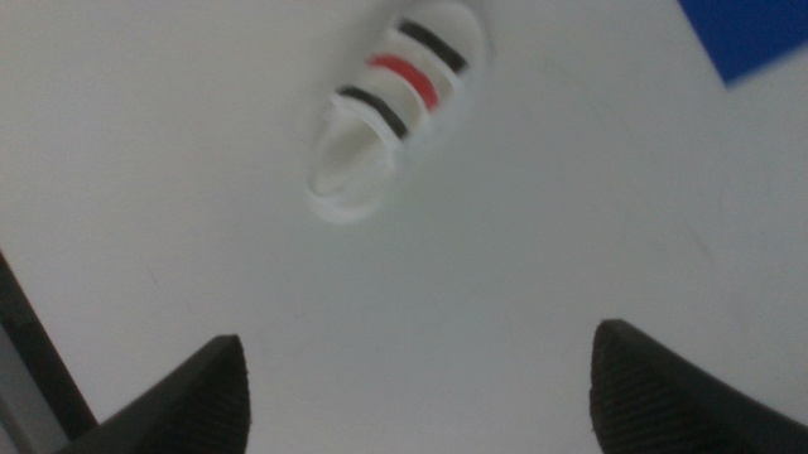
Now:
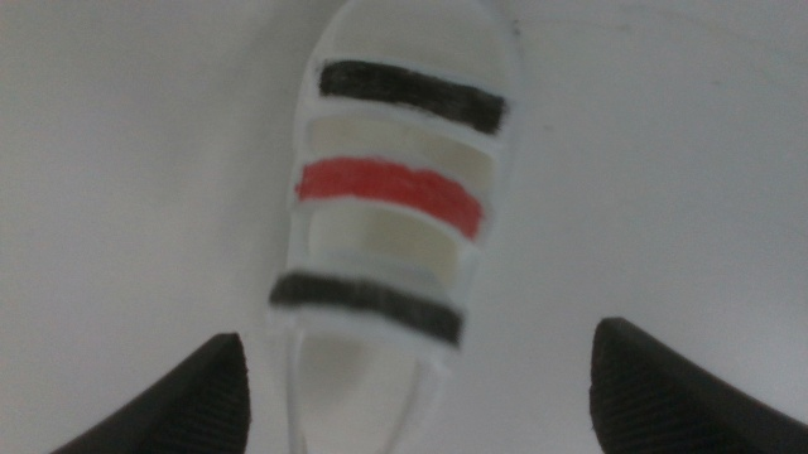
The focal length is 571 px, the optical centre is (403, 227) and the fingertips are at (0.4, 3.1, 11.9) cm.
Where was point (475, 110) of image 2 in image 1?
[452, 59]
